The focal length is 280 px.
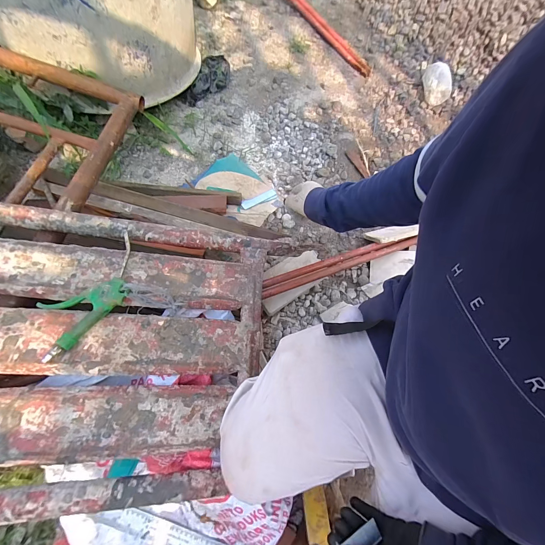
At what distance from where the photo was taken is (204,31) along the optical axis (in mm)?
1126

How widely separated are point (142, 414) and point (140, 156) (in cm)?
79.0

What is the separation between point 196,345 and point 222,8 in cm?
139.6

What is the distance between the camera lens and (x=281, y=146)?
0.935 m

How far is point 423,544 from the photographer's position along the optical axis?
1.126 ft

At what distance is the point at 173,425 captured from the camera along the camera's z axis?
0.469 meters

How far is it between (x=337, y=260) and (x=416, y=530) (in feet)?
1.682

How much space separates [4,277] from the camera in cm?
47.5

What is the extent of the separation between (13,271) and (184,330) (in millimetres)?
303

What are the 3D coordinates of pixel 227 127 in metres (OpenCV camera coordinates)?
(-0.153, -0.495, 0.954)

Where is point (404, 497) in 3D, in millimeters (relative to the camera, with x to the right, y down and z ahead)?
(185, 316, 387)

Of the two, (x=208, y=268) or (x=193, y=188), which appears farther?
(x=193, y=188)

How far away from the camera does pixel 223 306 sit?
0.570 meters

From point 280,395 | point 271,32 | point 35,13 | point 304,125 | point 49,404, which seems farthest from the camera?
point 271,32

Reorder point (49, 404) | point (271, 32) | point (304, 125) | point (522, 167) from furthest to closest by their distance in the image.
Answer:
1. point (271, 32)
2. point (304, 125)
3. point (49, 404)
4. point (522, 167)

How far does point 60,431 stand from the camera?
0.427 metres

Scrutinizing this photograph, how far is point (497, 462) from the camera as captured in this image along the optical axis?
0.211 metres

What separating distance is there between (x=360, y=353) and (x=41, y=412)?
1.608 ft

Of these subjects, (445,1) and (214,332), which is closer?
(214,332)

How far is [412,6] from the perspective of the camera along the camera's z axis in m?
1.054

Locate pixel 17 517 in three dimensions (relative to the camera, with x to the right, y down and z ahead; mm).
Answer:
(-348, 336, 384)

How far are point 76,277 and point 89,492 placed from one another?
1.118 feet
